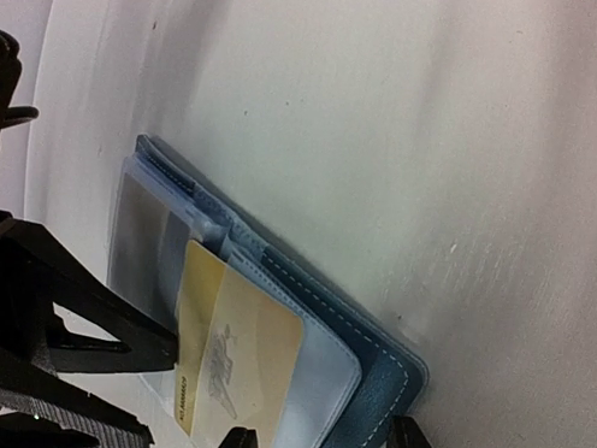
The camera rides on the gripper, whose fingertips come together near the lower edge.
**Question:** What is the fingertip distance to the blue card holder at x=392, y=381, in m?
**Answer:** 0.026

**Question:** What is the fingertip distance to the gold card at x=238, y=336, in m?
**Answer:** 0.041

